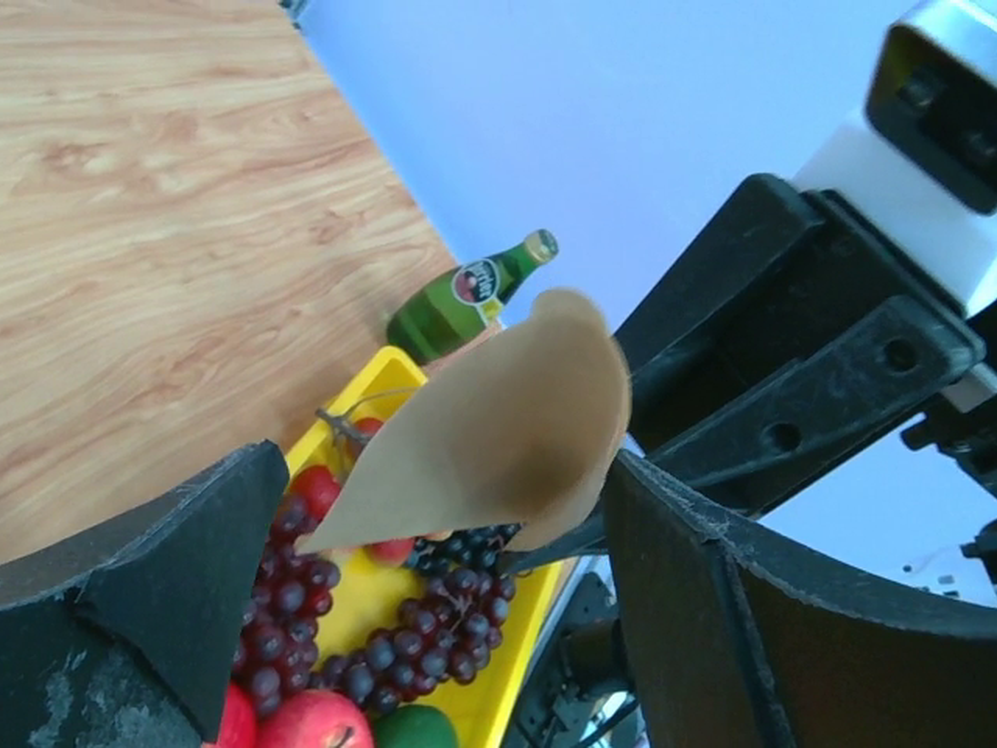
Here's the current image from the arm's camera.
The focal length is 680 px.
Prompt: how far is the light brown paper coffee filter seen at 493,451 off the gripper centerline, left or right in cm?
Response: 1.4 cm to the right

Prompt: What is the remaining forward travel for the fingers to reach the light brown paper coffee filter seen at 493,451 in cm?
Response: about 0.5 cm

